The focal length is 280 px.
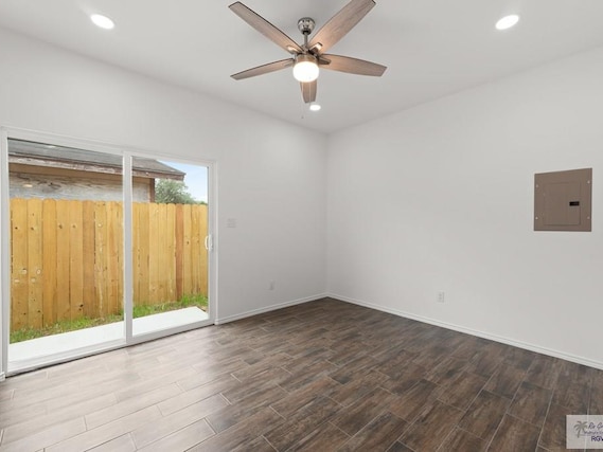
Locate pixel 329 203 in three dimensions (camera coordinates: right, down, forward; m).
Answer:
(0.50, -0.40, 5.08)

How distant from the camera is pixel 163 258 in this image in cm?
372

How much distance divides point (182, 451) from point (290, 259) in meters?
3.04

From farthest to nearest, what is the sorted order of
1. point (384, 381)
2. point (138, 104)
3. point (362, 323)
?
point (362, 323) → point (138, 104) → point (384, 381)

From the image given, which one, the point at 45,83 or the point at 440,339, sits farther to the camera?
the point at 440,339

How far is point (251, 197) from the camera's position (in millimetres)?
4068

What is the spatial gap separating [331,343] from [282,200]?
7.33 feet

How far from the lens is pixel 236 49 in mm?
2647

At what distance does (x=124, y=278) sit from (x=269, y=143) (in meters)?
2.60

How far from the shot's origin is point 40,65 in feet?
8.42

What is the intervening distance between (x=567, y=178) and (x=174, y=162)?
419 cm

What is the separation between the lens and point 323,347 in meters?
3.02

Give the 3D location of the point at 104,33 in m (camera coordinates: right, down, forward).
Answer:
(-1.68, -1.65, 2.46)

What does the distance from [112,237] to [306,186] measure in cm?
282

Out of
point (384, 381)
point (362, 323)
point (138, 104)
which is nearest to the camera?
point (384, 381)

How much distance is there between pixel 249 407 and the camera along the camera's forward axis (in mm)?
2060

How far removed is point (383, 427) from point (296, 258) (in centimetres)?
296

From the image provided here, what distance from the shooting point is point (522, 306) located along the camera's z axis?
2967mm

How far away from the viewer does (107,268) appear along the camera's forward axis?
3.45 m

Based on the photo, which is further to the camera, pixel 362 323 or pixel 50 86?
pixel 362 323

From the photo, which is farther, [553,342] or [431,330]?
[431,330]

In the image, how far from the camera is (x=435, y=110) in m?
3.66

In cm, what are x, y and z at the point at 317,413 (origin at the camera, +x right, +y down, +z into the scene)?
(11, 131, 199)
